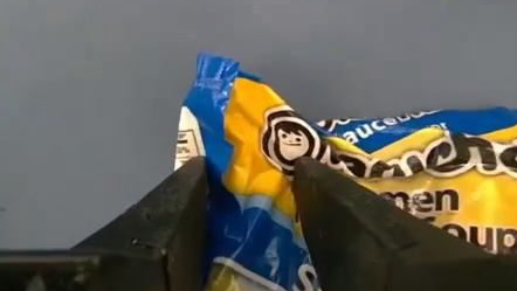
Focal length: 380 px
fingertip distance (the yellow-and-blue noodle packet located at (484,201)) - 0.06 m
